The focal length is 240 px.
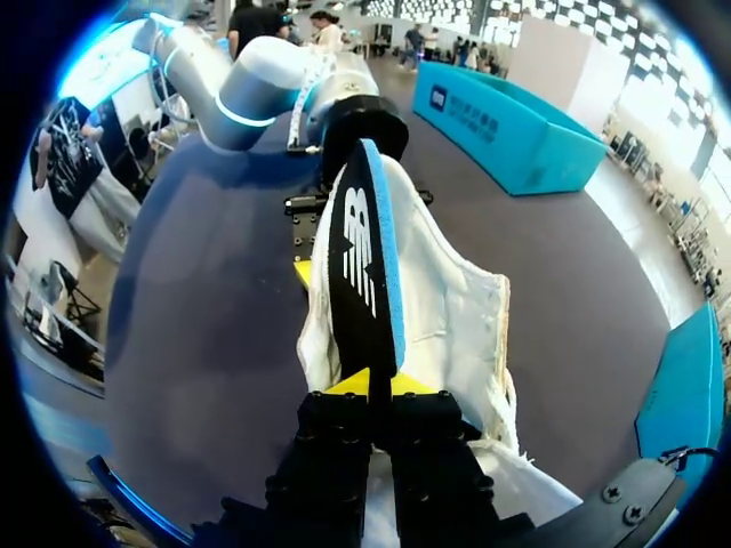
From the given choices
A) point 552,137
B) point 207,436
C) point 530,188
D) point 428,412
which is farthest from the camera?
point 530,188

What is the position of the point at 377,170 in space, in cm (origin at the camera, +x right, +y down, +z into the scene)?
(-0.2, -5.2, 10.5)

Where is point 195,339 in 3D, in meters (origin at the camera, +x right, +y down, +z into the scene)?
(-0.180, 0.057, 0.177)

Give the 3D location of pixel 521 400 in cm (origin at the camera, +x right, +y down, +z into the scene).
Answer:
(12.8, 10.9, 17.3)

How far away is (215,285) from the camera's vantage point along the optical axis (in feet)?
0.686

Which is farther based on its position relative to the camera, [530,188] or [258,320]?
[530,188]

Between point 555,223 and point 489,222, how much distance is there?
14.5 centimetres

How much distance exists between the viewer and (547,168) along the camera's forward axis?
28.8 cm

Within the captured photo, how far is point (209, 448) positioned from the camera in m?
0.127

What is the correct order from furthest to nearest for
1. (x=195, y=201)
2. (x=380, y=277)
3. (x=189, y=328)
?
1. (x=195, y=201)
2. (x=189, y=328)
3. (x=380, y=277)

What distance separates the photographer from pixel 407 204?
14.8 centimetres

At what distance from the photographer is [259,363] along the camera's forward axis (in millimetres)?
176

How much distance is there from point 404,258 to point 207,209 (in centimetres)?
29.9

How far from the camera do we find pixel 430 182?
0.319 m

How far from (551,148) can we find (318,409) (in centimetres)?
40.4

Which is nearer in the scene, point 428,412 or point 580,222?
point 428,412

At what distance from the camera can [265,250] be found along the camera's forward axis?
0.777ft

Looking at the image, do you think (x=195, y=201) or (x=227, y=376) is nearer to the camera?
(x=227, y=376)

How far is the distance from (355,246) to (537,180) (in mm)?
361

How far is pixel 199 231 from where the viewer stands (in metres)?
0.247

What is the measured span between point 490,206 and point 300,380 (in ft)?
1.037

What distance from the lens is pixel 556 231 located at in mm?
299

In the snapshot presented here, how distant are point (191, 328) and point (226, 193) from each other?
0.209m
